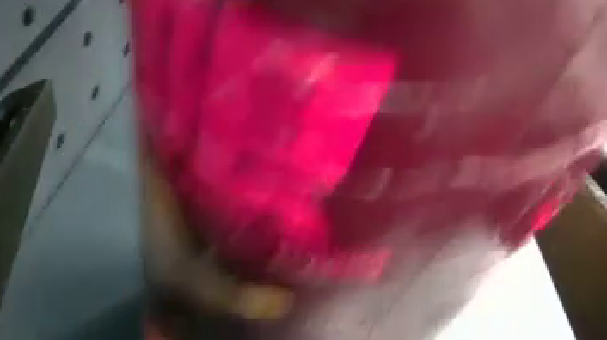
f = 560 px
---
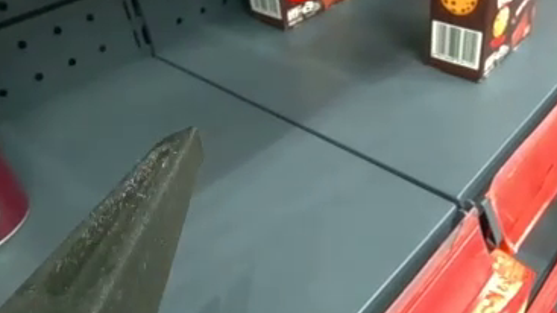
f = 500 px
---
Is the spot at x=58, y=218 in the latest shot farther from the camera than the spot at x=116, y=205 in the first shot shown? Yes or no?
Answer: yes
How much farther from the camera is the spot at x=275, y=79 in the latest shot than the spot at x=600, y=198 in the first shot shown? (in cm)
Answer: 27.6 cm
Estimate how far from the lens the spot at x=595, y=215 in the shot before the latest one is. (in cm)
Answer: about 9.4 cm
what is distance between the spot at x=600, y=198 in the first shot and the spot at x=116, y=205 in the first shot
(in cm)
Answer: about 14.0 cm
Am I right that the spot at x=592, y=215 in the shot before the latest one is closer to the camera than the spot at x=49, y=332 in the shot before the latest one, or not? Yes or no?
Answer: yes
